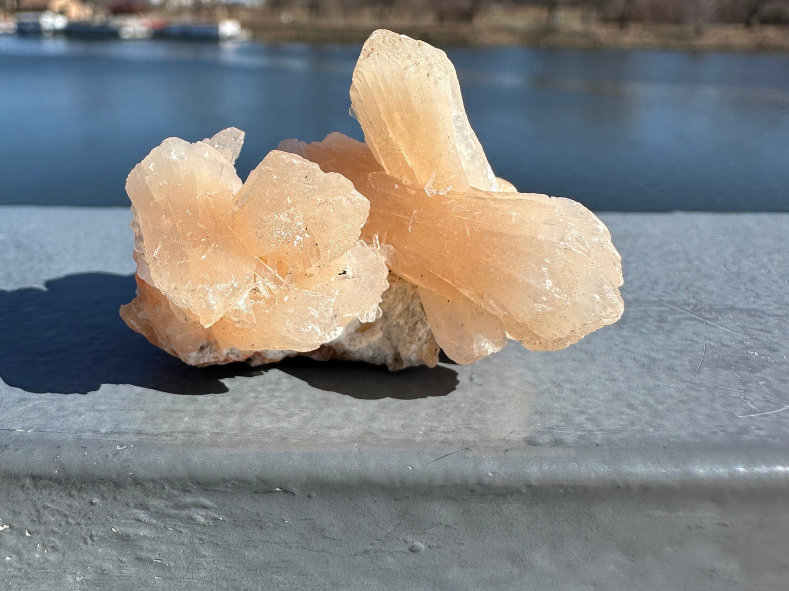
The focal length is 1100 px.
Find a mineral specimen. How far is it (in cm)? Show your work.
Position in the image: (401, 219)
Edges: (136, 239), (610, 239)
Apparent size = 610 - 136 = 474 px
Real size ≈ 6.9 cm
Depth = focal length · real size / apparent size = 1100 · 6.9 / 474 = 16.0 cm
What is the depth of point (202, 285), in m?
0.154
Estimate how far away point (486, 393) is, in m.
0.167
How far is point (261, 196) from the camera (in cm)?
15.7
